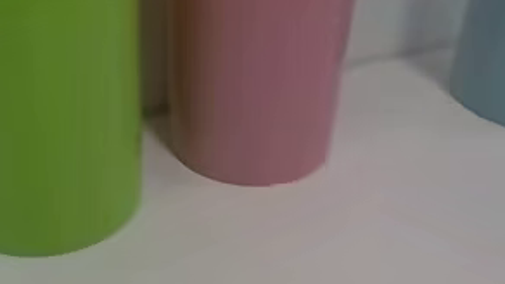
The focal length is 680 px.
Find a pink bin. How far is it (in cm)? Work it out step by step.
Pixel: (265, 23)
Edge pixels: (167, 10), (347, 41)
Size in pixels = √((347 - 167)² + (41 - 10)²) = 183 px
Physical size ≈ 14.6 cm
Distance from the camera = focal length × physical size / size in pixels = 680 × 14.6 / 183 = 54.3 cm
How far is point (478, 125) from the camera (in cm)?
69.3
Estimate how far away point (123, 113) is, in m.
0.482
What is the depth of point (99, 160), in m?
0.478
